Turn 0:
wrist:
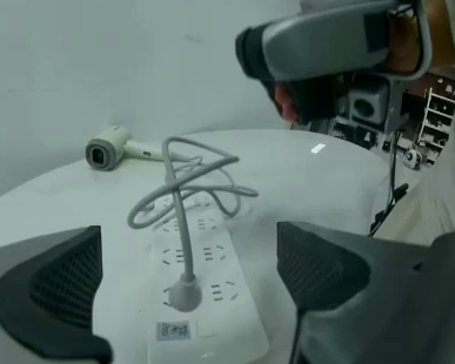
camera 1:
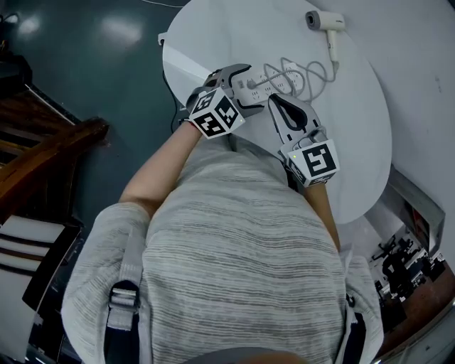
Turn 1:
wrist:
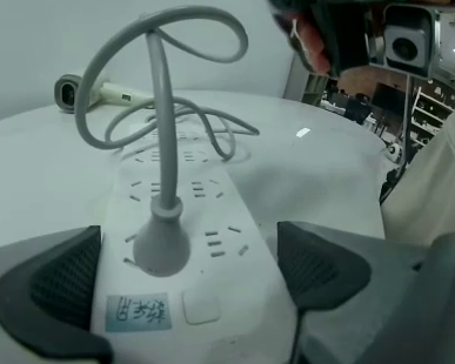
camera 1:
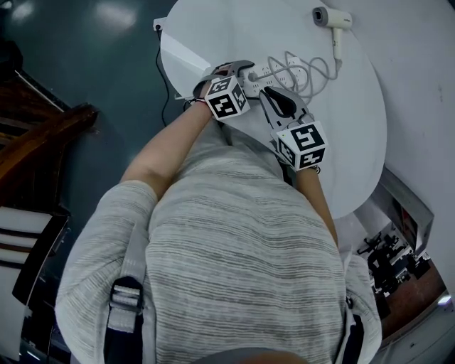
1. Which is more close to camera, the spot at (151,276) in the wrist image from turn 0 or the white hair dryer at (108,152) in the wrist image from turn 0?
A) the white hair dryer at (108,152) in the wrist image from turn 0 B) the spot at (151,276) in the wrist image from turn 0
B
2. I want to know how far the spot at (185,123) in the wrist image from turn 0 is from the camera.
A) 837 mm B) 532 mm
B
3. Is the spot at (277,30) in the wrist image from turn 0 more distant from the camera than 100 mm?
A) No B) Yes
A
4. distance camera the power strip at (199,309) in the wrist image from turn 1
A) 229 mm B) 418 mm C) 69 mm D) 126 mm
C
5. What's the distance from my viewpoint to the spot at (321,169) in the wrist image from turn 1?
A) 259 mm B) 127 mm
A
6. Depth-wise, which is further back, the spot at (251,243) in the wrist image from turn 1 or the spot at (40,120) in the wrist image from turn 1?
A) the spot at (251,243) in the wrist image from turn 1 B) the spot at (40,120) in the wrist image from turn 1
B
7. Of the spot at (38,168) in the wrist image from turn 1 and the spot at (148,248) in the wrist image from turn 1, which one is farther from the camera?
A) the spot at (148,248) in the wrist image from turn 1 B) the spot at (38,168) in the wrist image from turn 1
B
